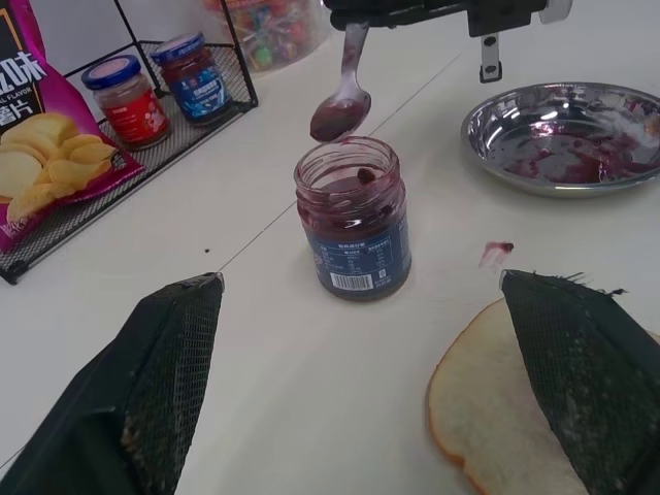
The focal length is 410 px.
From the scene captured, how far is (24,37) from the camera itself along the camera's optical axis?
30.0 cm

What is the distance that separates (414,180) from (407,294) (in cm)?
11.1

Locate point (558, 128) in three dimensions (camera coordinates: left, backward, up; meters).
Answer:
(-0.176, -0.313, 0.093)

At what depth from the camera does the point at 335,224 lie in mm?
196

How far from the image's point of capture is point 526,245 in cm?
24.4

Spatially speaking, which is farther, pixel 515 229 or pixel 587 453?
pixel 515 229

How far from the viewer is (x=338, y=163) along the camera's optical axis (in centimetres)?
20.9

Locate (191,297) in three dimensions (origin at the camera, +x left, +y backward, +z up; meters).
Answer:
(0.027, -0.079, -0.009)

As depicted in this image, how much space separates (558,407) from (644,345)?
24 mm

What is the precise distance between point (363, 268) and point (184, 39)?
339 mm

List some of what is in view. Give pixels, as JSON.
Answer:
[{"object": "silver spoon", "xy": [342, 98]}]

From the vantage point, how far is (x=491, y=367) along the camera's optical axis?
0.182 m

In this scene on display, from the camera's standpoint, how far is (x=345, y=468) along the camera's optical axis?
176 mm

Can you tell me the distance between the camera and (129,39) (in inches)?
21.02

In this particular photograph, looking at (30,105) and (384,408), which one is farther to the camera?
(30,105)

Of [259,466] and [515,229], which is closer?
[259,466]

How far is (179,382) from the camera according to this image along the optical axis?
0.072 metres

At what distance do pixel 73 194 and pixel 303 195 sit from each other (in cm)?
26.9
